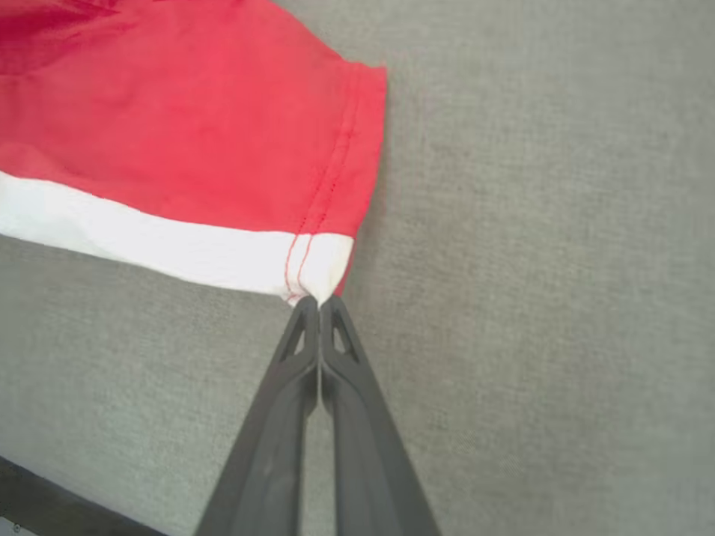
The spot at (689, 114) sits 19.3 centimetres from the camera.
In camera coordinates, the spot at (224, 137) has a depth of 20.1 centimetres.
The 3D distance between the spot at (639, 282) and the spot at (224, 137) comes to 21.4 centimetres.
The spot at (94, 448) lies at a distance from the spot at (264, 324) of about 10.7 centimetres.
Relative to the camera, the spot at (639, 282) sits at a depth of 16.6 centimetres.
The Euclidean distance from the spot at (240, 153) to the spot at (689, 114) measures 22.9 centimetres.
